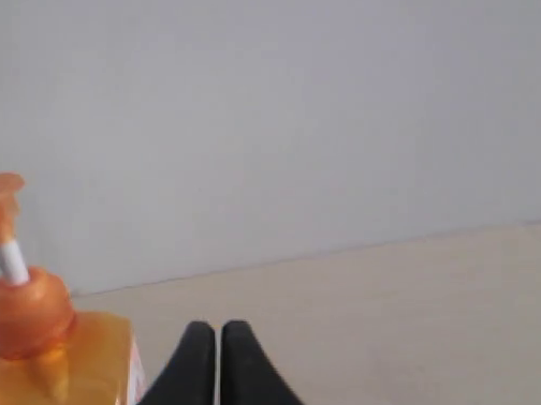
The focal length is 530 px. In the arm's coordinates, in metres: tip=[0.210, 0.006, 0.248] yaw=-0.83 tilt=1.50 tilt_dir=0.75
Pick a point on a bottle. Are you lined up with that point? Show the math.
Bottle: at (45, 399)
Spot straight below the gripper: below the picture
Error right in the picture ≈ -0.091 m
Error up in the picture ≈ 0.079 m
Picture right, in the arm's axes = (cos(yaw), sin(yaw)) = (cos(-0.83), sin(-0.83)) = (0.675, -0.738)
Picture up, in the arm's axes = (-sin(yaw), cos(yaw)) = (0.738, 0.675)
Move = error right * picture right + error up * picture up = -0.091 * (0.675, -0.738) + 0.079 * (0.738, 0.675) = (-0.003, 0.120) m
Target = tip + move = (0.210, 0.006) + (-0.003, 0.120) = (0.207, 0.126) m
Distance to move = sqrt((-0.003)^2 + 0.120^2) = 0.120 m
Lined up (within 0.02 m)? 0.120 >= 0.02, so no
